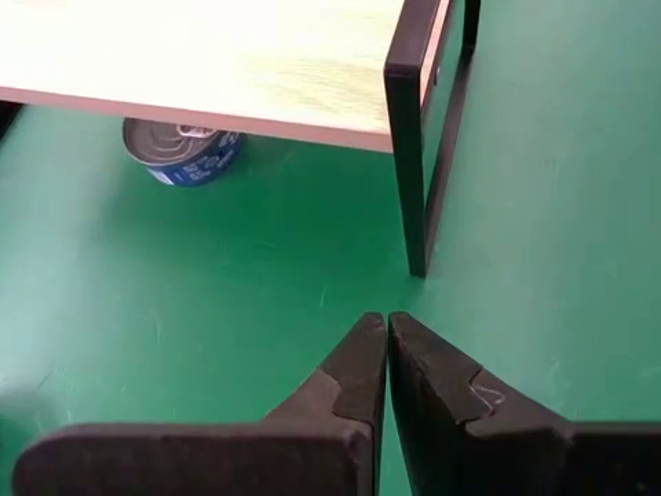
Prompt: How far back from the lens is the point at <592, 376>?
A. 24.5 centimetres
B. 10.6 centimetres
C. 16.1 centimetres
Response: A.

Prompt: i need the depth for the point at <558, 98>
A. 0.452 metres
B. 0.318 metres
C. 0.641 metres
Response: B.

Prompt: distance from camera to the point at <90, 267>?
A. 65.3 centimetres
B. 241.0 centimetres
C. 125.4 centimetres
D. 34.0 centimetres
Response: D.

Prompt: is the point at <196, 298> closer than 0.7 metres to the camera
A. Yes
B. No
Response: A.

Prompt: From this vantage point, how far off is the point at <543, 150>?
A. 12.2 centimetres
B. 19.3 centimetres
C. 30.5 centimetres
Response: C.

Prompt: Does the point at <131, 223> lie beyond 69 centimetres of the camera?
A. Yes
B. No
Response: B.

